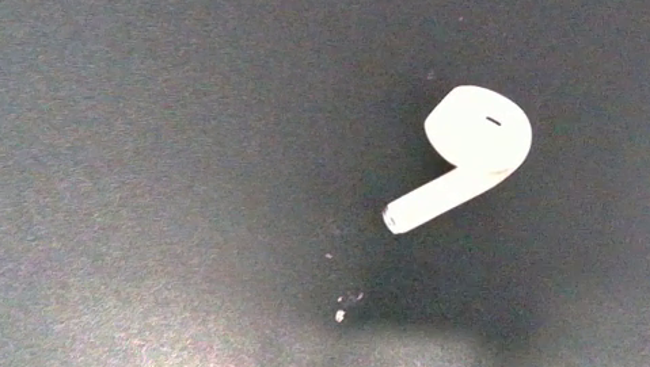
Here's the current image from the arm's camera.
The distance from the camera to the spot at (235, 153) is 11.4 cm.
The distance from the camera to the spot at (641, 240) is 11.1 cm.
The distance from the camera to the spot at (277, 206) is 11.6 cm.
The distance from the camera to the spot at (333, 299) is 11.8 cm.
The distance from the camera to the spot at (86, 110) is 11.5 cm.
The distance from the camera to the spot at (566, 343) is 11.6 cm.
